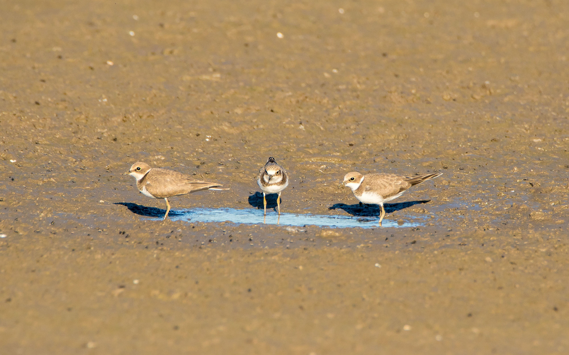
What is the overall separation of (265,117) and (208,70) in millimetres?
2843

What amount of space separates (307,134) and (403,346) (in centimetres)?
883

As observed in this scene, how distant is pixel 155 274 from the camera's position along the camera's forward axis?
7.58m

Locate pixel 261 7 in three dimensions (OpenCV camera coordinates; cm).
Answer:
(-77, -576, 2012)

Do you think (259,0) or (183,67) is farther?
(259,0)

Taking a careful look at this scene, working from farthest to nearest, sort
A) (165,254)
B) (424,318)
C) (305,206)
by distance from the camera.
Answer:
(305,206)
(165,254)
(424,318)

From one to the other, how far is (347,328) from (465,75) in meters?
12.5

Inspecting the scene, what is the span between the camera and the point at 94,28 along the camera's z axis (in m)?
18.1

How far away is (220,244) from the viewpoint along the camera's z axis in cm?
891

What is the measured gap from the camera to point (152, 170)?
34.6ft

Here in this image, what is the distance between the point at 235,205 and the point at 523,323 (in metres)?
6.16

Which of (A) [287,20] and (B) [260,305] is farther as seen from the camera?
(A) [287,20]

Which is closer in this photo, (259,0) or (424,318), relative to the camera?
(424,318)

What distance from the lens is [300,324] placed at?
636 cm

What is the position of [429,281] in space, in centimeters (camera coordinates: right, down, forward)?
(183, 132, 750)

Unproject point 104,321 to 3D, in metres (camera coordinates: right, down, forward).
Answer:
(-1.92, 1.54, 6.35)

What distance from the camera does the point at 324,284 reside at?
741cm

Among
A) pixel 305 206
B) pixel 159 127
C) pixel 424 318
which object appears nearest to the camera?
pixel 424 318

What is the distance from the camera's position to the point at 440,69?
56.6 feet

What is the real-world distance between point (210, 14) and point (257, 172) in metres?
8.90

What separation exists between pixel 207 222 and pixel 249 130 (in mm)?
4706

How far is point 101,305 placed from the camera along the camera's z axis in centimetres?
672

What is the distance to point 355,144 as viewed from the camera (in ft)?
45.5
